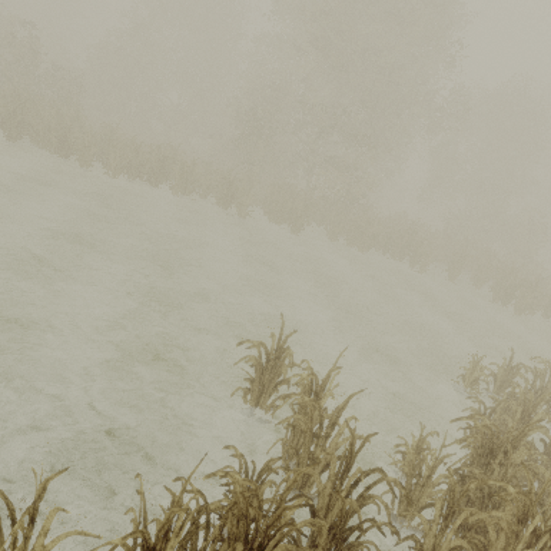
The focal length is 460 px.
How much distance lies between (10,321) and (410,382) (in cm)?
771

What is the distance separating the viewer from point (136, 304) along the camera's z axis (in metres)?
9.43

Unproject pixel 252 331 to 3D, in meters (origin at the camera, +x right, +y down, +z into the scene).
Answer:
(-0.47, 1.22, 9.89)

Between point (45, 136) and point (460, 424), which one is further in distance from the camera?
point (45, 136)

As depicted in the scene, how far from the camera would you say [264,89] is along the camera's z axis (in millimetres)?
28062

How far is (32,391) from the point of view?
19.9 ft

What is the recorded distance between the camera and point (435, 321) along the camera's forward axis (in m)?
15.0

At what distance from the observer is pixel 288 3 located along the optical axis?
23.8 metres

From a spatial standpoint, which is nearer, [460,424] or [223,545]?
[223,545]

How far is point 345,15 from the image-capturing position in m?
21.3

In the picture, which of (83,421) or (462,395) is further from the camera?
(462,395)

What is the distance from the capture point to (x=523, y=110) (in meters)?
31.3

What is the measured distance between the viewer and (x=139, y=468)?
5.32 meters

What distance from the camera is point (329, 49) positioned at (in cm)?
1934

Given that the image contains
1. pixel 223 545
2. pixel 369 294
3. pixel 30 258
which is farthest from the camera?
pixel 369 294

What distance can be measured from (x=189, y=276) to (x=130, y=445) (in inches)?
256

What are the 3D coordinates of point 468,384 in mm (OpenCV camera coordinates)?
(4091, 2306, 9331)

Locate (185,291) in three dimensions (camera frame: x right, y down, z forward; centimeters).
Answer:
(-207, 39, 1083)

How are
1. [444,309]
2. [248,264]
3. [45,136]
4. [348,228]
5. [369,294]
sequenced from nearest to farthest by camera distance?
[248,264]
[369,294]
[444,309]
[45,136]
[348,228]

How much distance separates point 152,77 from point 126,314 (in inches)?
1195

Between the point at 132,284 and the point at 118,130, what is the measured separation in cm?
1297
